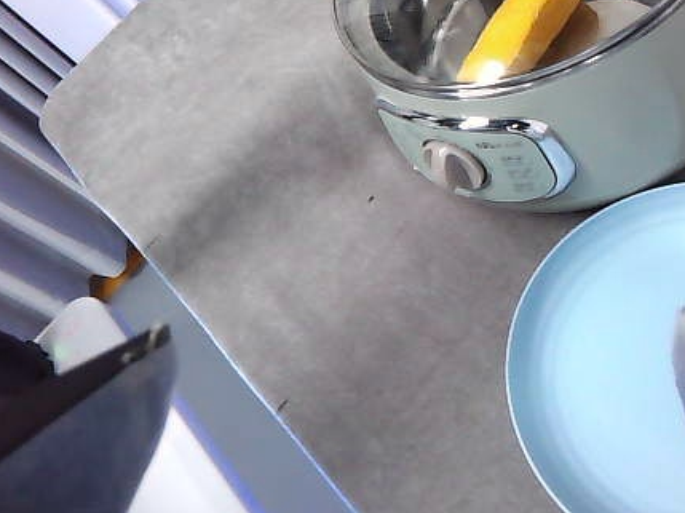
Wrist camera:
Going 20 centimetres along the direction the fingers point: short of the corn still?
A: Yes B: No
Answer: A
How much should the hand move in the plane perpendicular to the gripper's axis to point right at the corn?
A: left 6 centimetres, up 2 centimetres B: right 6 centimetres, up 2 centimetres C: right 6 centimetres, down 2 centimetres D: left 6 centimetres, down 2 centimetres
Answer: B
